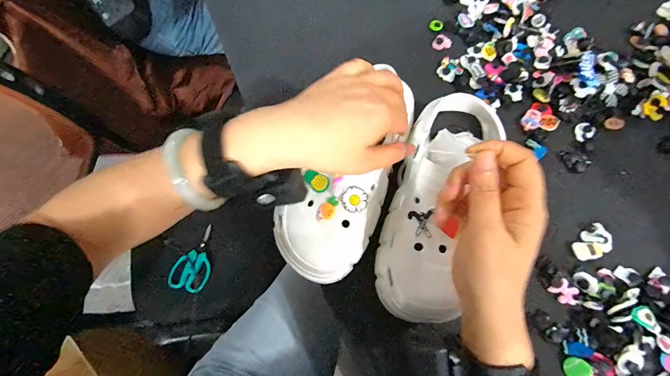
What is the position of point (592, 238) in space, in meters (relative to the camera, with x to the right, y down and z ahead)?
(0.299, 0.059, 0.387)

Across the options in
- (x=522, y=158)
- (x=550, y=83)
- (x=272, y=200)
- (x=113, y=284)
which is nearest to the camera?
(x=522, y=158)

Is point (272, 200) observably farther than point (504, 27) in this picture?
No

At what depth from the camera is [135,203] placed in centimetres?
26.1

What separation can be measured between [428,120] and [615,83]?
29.0 cm

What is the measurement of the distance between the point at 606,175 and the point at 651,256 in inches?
4.13

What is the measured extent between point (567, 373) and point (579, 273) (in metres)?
0.10

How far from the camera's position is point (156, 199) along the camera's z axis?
0.26 meters

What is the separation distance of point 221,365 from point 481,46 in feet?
2.03

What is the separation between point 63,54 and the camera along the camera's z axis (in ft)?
2.20

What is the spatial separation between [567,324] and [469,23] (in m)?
0.43

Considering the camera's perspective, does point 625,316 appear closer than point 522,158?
No

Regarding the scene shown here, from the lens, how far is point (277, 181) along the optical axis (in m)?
0.29

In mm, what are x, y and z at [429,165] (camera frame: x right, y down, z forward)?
(90, -21, 317)

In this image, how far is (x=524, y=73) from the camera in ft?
1.53

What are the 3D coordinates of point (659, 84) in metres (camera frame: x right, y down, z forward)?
(0.439, -0.140, 0.452)

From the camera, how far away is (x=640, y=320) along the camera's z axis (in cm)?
35.0

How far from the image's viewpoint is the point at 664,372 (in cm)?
33.9

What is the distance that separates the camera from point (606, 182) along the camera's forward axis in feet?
1.37

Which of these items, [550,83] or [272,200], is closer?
[272,200]

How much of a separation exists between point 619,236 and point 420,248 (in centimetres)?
27.2

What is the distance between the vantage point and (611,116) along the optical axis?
448 mm

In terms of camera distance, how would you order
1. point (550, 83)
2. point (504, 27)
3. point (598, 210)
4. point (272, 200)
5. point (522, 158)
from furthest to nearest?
point (504, 27) > point (550, 83) > point (598, 210) > point (272, 200) > point (522, 158)
